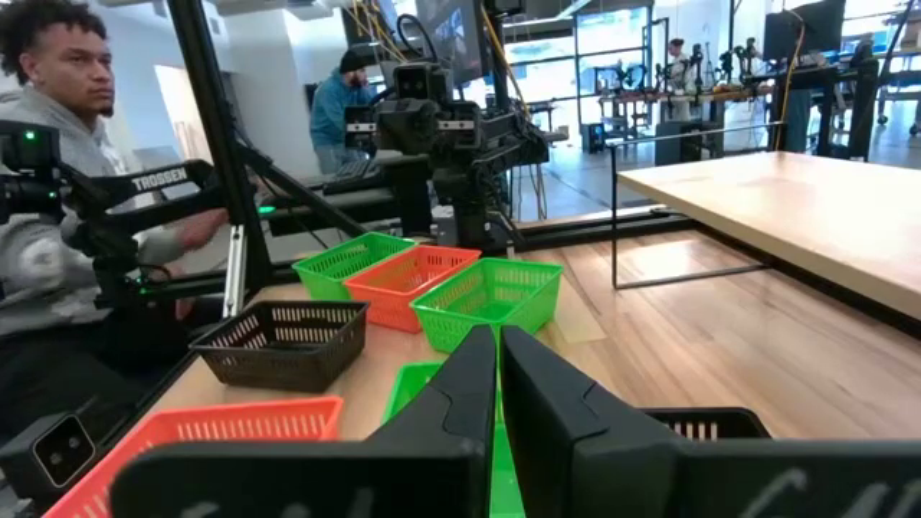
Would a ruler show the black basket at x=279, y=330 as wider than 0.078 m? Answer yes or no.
yes
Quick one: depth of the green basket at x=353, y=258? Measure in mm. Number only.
712
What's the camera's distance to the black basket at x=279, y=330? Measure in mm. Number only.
557
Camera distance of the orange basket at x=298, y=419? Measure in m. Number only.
0.336
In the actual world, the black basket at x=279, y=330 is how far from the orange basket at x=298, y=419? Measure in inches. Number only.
9.6
